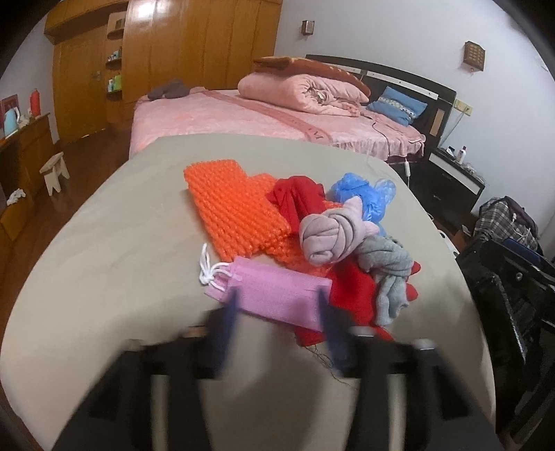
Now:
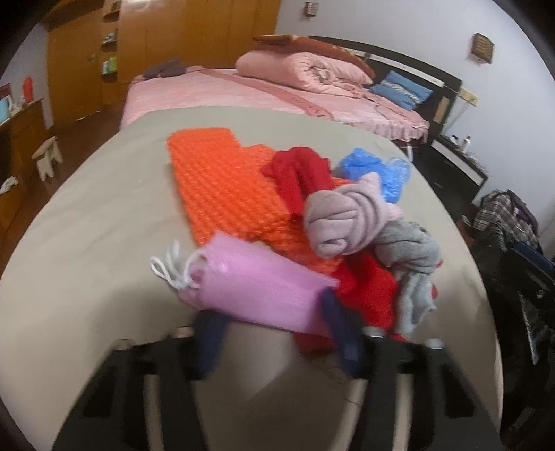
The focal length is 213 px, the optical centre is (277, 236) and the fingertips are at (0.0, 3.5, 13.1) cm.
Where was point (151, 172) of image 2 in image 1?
[169, 197]
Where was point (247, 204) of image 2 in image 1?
[257, 223]
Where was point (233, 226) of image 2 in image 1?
[247, 241]
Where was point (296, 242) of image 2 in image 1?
[294, 255]
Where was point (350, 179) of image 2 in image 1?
[339, 202]
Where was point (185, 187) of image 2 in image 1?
[204, 212]
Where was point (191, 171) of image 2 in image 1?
[208, 199]
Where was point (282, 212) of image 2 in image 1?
[285, 227]
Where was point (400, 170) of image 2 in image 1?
[386, 191]
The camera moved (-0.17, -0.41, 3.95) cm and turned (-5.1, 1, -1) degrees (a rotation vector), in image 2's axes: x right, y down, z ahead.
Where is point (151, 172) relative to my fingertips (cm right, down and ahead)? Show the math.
In image 1: (169, 197)
Lens distortion: too large to triangulate
Depth: about 19.4 cm
Right of the camera: about -13.6 cm
Down from the camera: about -6.9 cm
Offset = (right, down, depth) - fingertips = (-13.6, -6.9, 19.4) - (0.0, 3.5, 13.1) = (-13.6, -10.4, 6.3) cm
Is that point where the fingertips would close? no
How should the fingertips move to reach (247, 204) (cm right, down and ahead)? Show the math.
In image 1: (257, 223)
Lens distortion: small
Corrected for the turn = (257, 223) rotated by (5.1, -1, 1) degrees = (253, 203)
Disparity in x = 253 - 247 = 6 px, too small to triangulate
Depth: about 14.4 cm
Right of the camera = (x - centre x) * depth / focal length = (247 - 277) * 14.4 / 213 = -2.0 cm
Down from the camera = (y - centre y) * depth / focal length = (204 - 236) * 14.4 / 213 = -2.2 cm
Offset = (right, down, depth) - fingertips = (-2.0, -2.2, 14.4) - (0.0, 3.5, 13.1) = (-2.0, -5.7, 1.3) cm
Is that point where the fingertips would close? no
